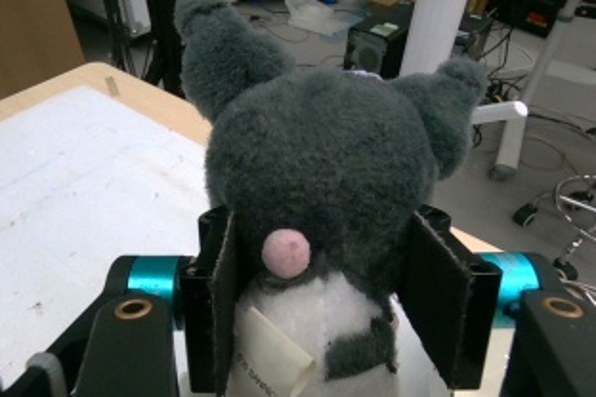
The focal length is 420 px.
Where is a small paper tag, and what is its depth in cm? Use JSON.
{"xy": [272, 365], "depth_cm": 8.0}
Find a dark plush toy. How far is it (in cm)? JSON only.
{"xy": [337, 142], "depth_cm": 8.4}
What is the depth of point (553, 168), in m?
1.52
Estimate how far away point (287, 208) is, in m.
0.09
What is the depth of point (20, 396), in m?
0.06
